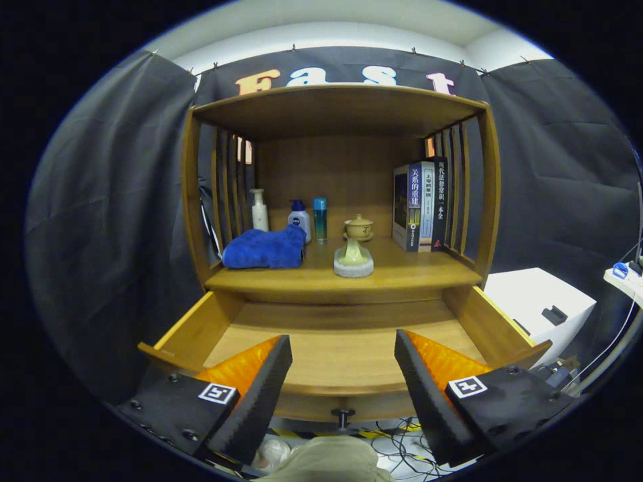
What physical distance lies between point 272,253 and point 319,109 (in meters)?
0.336

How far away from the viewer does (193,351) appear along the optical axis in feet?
0.866

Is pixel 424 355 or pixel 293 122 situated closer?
pixel 424 355

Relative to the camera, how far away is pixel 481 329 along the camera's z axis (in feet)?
0.862

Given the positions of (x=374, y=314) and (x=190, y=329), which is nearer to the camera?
(x=190, y=329)

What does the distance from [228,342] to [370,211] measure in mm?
531

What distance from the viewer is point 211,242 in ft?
3.319

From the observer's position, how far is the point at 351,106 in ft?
1.131

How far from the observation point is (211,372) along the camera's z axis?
82mm

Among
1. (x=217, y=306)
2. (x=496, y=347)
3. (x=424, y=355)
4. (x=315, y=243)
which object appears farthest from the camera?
(x=315, y=243)

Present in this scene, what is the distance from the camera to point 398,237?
0.552 metres

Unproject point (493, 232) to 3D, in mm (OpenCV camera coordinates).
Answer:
(278, -20, 276)

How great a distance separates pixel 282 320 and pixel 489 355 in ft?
1.296

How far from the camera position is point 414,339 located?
116mm

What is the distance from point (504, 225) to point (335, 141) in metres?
0.999

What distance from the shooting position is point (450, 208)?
427mm

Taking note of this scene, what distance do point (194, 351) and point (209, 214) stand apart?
2.990 feet

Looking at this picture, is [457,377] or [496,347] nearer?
[457,377]

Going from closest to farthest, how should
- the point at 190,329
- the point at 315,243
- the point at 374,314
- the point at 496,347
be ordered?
1. the point at 496,347
2. the point at 190,329
3. the point at 374,314
4. the point at 315,243

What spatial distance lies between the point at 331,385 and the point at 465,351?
234mm

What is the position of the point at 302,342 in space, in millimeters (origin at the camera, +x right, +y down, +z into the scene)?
(-38, 205, 350)

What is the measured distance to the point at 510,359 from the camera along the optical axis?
0.548ft

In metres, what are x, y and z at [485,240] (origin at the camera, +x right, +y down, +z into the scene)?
(0.276, -0.004, 0.295)
